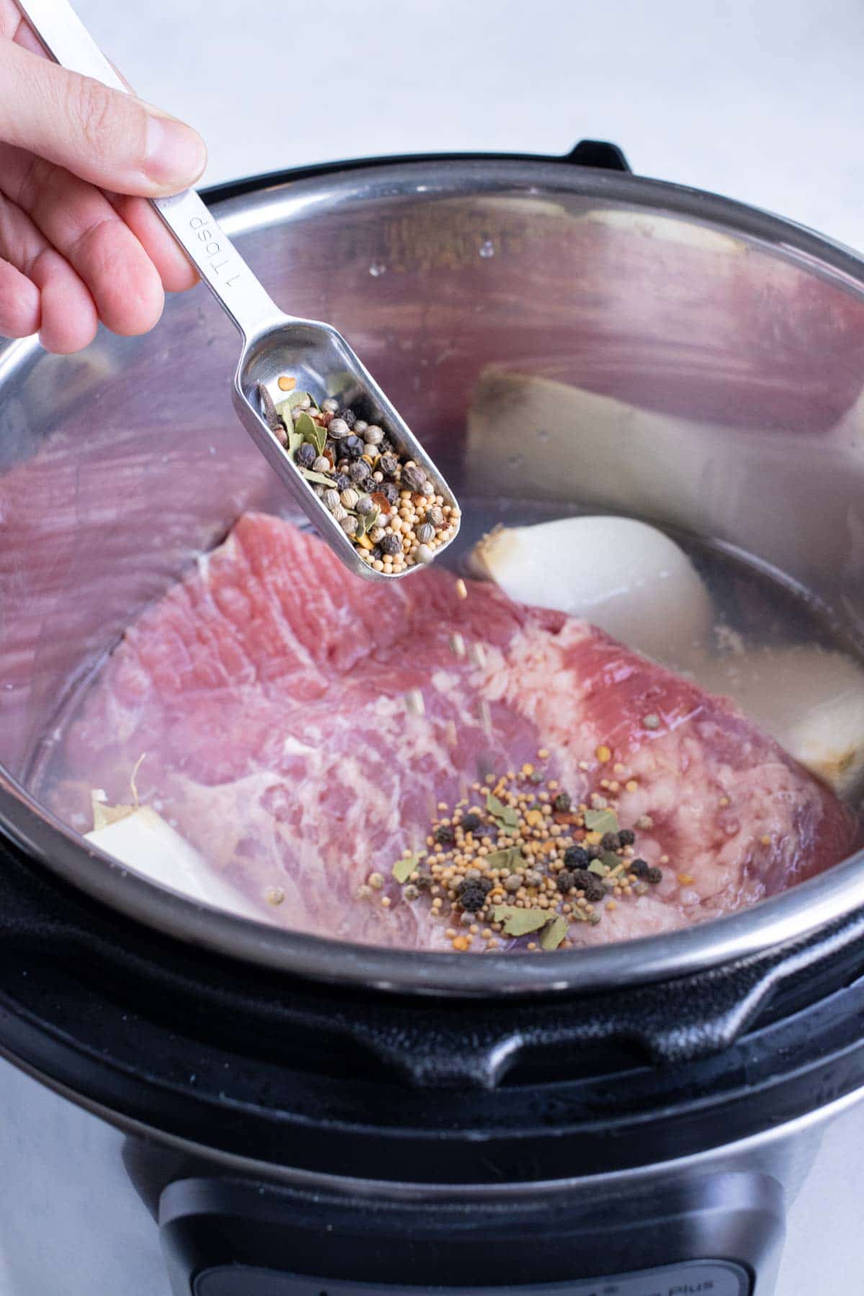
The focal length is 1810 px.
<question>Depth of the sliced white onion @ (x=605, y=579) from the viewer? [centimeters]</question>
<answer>About 50.7 centimeters</answer>
